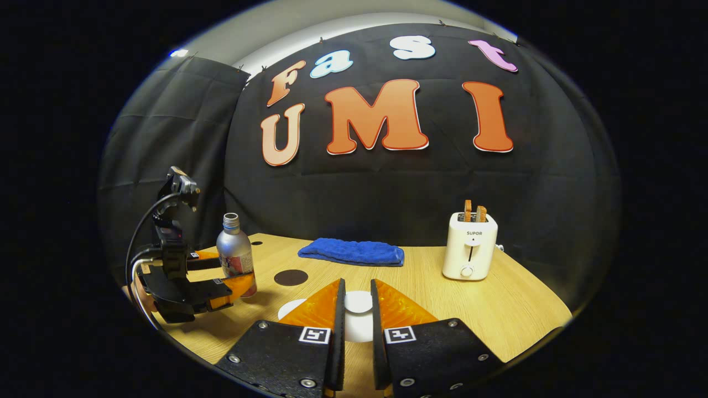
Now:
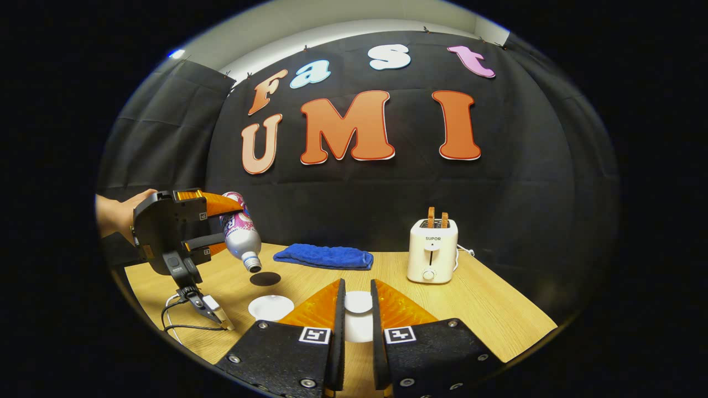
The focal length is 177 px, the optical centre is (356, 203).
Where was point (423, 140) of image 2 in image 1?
[456, 130]
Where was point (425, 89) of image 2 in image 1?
[454, 80]
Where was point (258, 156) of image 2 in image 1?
[279, 147]
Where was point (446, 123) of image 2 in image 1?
[478, 114]
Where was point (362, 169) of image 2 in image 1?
[393, 160]
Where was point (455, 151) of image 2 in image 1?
[489, 142]
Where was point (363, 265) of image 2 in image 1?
[396, 261]
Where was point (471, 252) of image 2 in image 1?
[501, 247]
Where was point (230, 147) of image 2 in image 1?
[249, 139]
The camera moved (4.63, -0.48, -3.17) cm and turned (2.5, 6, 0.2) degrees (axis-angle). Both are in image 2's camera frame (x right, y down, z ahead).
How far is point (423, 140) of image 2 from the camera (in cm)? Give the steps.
Match in image 1: (456, 130)
Lens distortion: too large to triangulate
Estimated depth: about 52.7 cm
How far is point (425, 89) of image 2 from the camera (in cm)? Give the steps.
Match in image 1: (454, 80)
Lens distortion: too large to triangulate
Estimated depth: about 49.5 cm
